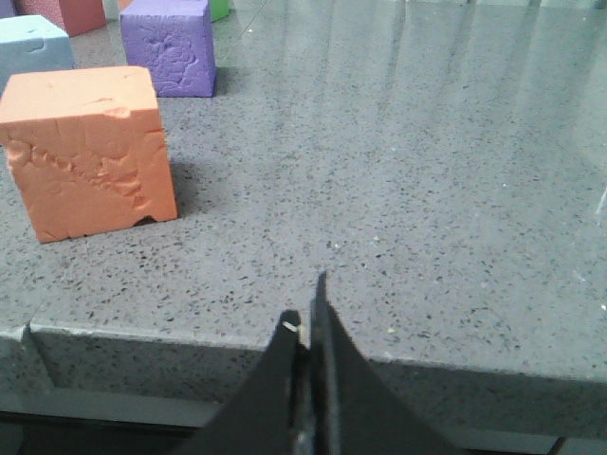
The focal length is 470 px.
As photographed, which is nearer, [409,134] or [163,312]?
[163,312]

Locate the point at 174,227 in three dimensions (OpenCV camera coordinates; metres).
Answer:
(-0.061, 0.005, 0.229)

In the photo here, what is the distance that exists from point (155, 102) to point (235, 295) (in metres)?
0.091

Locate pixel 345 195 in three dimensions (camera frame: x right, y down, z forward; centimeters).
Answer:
(2.5, -1.1, 25.5)

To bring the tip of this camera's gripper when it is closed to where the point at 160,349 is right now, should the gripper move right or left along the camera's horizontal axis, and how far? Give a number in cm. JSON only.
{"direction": "left", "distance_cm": 5.5}

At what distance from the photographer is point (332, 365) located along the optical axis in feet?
0.278

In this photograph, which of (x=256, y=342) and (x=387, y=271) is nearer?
(x=256, y=342)

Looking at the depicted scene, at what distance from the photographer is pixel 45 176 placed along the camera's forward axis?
0.653 ft

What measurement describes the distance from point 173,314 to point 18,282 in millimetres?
69

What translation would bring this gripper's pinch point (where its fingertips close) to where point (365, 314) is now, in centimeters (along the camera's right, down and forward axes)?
(2.3, 0.7, 6.9)

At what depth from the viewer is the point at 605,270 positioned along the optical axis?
0.689 ft

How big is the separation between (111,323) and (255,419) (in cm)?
12.7

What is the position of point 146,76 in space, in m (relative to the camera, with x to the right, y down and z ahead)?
(-0.075, -0.069, 0.231)

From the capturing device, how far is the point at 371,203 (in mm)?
250

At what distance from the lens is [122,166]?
208 millimetres

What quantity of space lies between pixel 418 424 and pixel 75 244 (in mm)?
192

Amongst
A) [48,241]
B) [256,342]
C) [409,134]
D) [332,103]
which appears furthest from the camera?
[332,103]

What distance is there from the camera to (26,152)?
191 millimetres

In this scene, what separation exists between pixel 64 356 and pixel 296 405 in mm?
142

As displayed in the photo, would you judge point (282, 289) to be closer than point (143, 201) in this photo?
Yes

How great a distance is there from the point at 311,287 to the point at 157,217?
0.086m

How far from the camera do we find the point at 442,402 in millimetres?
175

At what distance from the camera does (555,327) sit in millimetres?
182

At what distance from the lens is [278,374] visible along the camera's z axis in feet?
0.271

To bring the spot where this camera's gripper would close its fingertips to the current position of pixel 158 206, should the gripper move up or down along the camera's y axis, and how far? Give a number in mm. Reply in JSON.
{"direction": "up", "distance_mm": 37}

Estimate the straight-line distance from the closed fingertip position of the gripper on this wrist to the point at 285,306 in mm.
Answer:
72

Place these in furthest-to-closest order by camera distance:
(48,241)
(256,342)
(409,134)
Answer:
(409,134)
(48,241)
(256,342)
